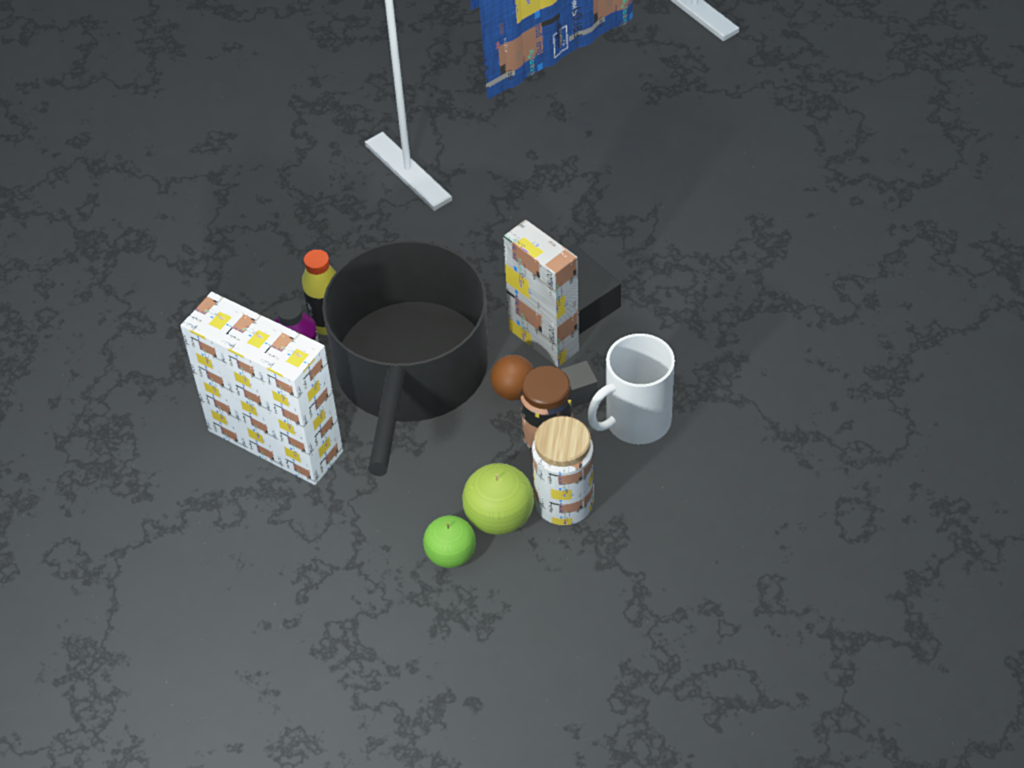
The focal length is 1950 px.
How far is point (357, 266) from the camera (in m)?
2.43
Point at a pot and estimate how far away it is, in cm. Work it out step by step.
Position in the image: (402, 326)
Edges: (390, 242), (429, 418)
Apparent span = √((429 − 390)² + (418 − 242)²) = 180 px
Real span ≈ 23.0 cm
Depth = focal length × real span ÷ apparent span = 1950 × 23.0 ÷ 180 = 249.2 cm
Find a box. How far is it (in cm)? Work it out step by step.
Position in the image: (263, 387)
Edges: (187, 349), (337, 424)
Apparent span = √((337 − 187)² + (424 − 349)²) = 168 px
Real span ≈ 19.8 cm
Depth = focal length × real span ÷ apparent span = 1950 × 19.8 ÷ 168 = 229.8 cm
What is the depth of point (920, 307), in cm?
248.3
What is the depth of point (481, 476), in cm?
225.6
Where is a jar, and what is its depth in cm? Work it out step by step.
Position in the image: (544, 399)
Edges: (521, 408), (572, 406)
Apparent span = √((572 − 521)² + (408 − 406)²) = 51 px
Real span ≈ 6.0 cm
Depth = focal length × real span ÷ apparent span = 1950 × 6.0 ÷ 51 = 229.4 cm
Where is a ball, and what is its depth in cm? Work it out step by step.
Position in the image: (509, 376)
Edges: (500, 396), (517, 356)
Apparent span = √((517 − 500)² + (396 − 356)²) = 43 px
Real span ≈ 5.4 cm
Depth = focal length × real span ÷ apparent span = 1950 × 5.4 ÷ 43 = 244.9 cm
